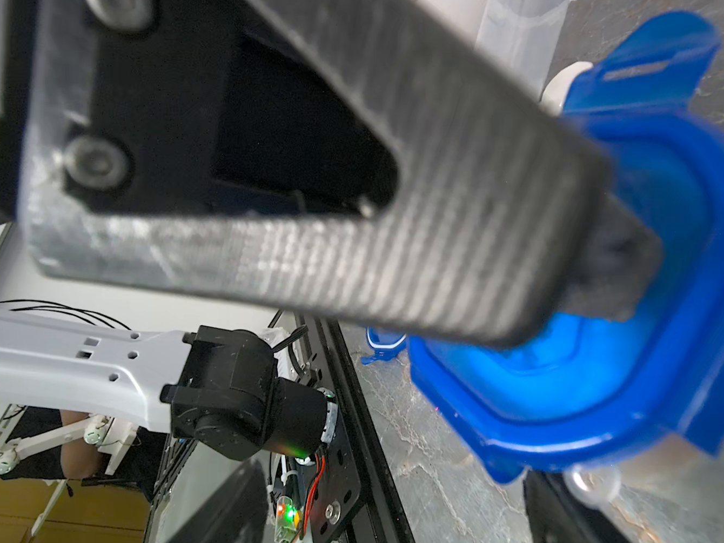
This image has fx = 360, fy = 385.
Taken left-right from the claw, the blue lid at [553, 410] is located 3.0 cm to the right.
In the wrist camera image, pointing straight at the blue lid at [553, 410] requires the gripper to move up.
